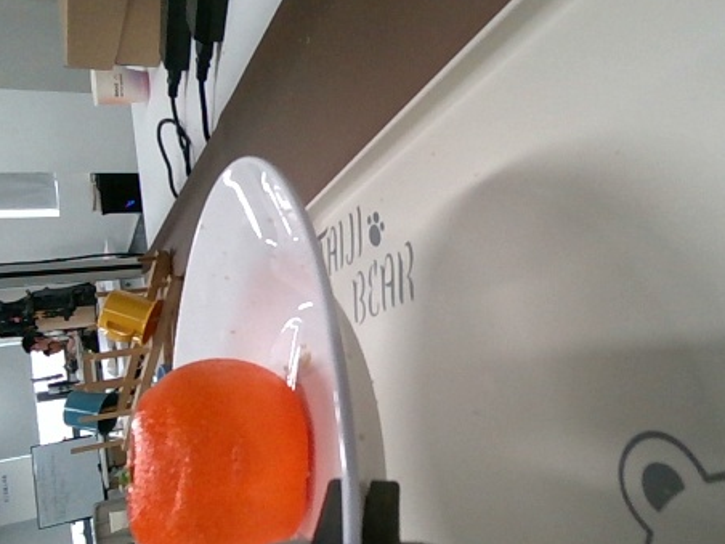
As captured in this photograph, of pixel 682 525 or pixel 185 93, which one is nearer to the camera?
pixel 682 525

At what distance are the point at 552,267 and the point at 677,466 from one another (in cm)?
8.0

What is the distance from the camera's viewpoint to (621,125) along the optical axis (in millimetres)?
194

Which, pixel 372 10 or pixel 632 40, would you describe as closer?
pixel 632 40

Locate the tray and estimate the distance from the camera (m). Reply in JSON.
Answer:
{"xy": [661, 227], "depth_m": 0.182}

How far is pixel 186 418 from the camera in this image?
0.19 meters

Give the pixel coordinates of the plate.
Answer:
[313, 328]

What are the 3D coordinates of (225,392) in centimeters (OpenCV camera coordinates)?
(-4.4, 3.9, 20.2)

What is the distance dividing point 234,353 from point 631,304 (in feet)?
0.54

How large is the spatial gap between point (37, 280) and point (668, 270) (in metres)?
1.28

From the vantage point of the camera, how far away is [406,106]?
0.29 meters

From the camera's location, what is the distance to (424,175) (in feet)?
1.00

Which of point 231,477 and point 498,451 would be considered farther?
point 498,451

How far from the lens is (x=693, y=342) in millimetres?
174

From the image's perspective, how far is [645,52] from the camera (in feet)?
0.60

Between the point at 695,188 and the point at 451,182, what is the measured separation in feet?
0.41

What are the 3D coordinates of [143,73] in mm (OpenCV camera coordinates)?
(-379, -346, 1119)

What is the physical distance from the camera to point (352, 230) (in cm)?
38.5

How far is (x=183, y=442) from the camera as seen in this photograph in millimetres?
190
